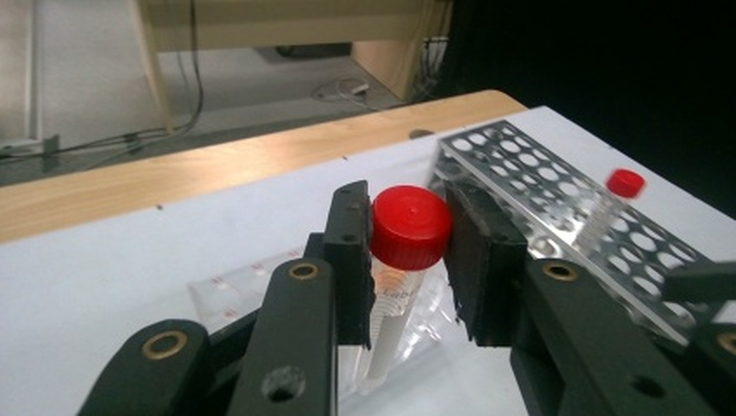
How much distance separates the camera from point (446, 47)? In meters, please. 1.51
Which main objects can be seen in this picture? Gripper, capped tubes, metal rack, table, cables
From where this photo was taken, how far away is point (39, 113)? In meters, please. 1.53
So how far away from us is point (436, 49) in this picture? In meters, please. 1.92
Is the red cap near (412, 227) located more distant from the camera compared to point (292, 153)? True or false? False.
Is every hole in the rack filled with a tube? No, most are empty
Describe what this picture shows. A black robotic gripper holds a clear tube by its red cap above a white-covered table, with a metal rack holding another capped tube nearby.
